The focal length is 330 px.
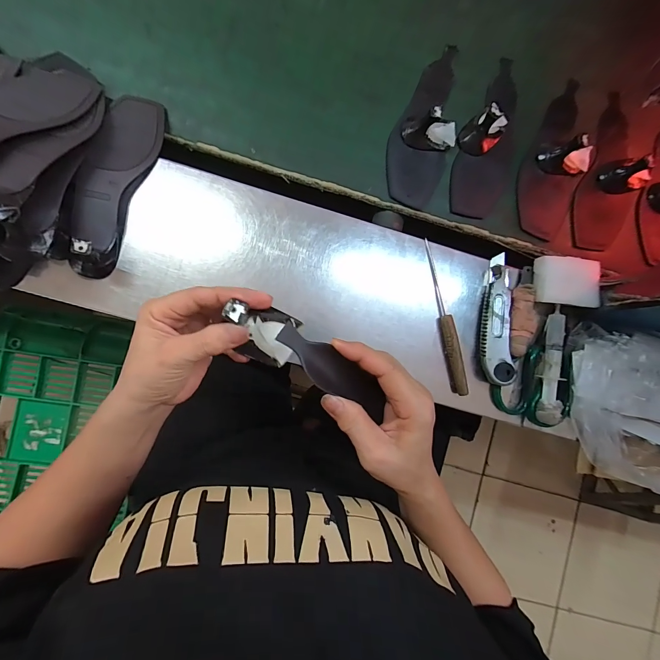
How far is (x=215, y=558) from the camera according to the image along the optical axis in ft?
0.689

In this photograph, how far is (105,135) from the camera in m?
0.381

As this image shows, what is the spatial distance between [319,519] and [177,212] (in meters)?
0.367

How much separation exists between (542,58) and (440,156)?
0.743 ft

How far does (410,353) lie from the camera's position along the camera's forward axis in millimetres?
424

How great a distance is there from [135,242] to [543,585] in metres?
1.909

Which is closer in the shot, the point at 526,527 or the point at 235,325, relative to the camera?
the point at 235,325

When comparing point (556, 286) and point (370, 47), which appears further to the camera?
point (370, 47)

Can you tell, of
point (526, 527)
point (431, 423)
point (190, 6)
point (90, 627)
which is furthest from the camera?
point (526, 527)

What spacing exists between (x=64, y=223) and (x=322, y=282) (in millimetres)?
293

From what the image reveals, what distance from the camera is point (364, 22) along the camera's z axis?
0.453 m

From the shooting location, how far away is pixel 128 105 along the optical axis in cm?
40.0

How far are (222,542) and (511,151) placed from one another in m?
0.559

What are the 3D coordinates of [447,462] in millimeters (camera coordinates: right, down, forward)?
(466, 526, 1320)

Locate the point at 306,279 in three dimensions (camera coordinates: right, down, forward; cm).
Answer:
(-2.9, -6.2, 41.1)

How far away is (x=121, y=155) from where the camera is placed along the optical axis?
385 mm

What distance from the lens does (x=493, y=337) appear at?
408 millimetres

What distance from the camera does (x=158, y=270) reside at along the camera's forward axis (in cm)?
39.6

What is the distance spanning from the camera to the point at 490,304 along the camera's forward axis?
16.33 inches

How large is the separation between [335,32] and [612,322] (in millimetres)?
520

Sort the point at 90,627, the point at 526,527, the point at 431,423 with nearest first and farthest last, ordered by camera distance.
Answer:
the point at 90,627 → the point at 431,423 → the point at 526,527

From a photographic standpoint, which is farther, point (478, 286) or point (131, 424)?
point (478, 286)

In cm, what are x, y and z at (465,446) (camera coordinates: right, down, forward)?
(52.7, 45.6, 129.9)
